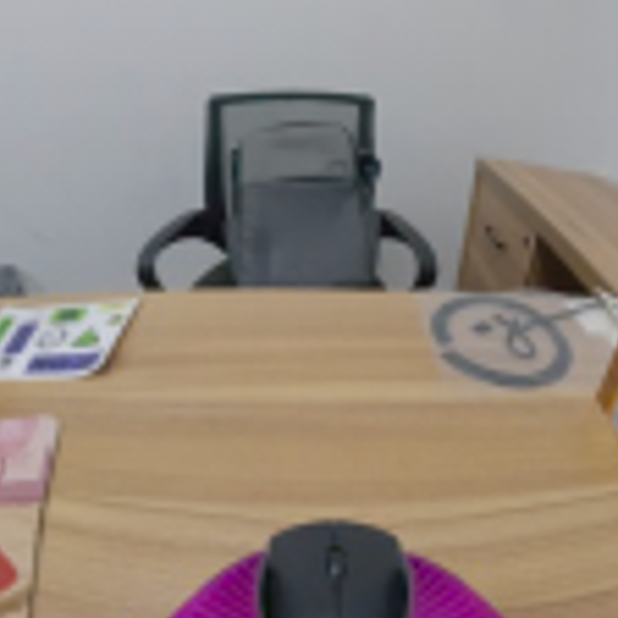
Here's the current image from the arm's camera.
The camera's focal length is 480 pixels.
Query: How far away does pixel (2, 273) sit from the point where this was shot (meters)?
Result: approx. 1.695 meters
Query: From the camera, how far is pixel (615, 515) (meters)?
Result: approx. 0.295 meters
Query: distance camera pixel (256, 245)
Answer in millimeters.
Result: approx. 1051 millimeters
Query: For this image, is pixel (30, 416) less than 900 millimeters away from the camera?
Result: yes
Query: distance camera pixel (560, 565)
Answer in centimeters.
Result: approx. 26.5 centimeters
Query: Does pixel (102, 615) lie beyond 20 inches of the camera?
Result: no
